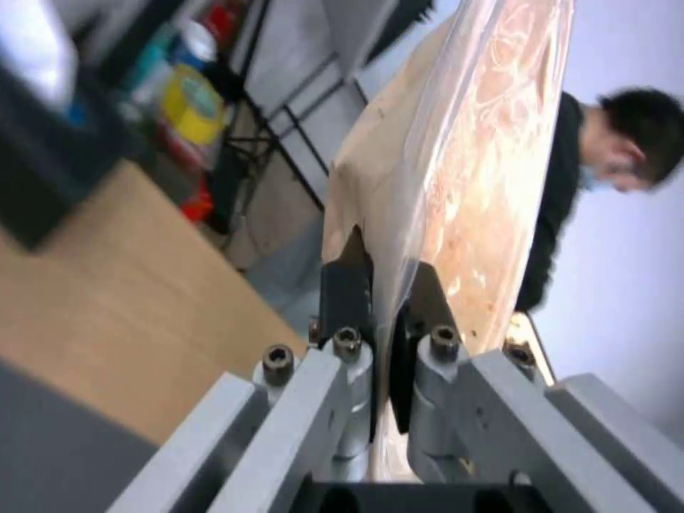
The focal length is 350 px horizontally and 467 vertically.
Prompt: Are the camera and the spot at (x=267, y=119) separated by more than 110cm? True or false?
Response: True

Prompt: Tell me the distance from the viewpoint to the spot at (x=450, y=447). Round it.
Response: About 10cm

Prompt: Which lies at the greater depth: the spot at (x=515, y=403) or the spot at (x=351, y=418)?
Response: The spot at (x=351, y=418)

